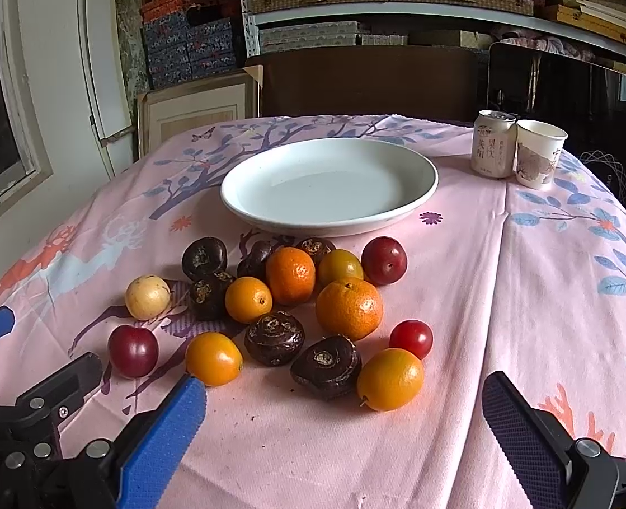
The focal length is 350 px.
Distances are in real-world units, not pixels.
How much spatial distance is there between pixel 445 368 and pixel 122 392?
238mm

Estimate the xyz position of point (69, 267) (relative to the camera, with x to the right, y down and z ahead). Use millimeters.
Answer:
(-315, 10, 364)

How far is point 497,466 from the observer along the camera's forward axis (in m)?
0.145

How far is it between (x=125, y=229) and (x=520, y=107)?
120.1 cm

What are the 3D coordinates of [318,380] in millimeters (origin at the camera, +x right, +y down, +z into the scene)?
(2, 75, 196)

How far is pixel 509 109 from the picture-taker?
3.211 ft

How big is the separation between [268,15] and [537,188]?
4.060 feet

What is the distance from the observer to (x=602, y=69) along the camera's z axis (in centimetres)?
75.0

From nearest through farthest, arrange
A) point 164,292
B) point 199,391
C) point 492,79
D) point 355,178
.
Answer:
point 199,391 < point 164,292 < point 355,178 < point 492,79

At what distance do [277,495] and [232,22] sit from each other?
1614mm

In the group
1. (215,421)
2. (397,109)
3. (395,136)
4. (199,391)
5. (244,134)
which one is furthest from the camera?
(397,109)

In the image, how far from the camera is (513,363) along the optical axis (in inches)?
7.86

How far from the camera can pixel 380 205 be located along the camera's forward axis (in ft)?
1.258

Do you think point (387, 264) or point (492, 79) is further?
point (492, 79)

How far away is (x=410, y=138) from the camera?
22.57 inches

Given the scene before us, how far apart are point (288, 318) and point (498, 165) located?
368 millimetres

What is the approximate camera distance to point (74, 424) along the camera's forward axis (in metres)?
0.193

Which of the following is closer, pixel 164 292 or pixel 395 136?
pixel 164 292

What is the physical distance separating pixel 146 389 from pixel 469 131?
2.171 feet

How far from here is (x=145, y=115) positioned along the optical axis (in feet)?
4.626

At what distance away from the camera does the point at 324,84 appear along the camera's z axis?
1224 mm

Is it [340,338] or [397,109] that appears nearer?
[340,338]

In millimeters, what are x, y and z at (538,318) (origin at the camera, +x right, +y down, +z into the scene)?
(176, 48, 226)
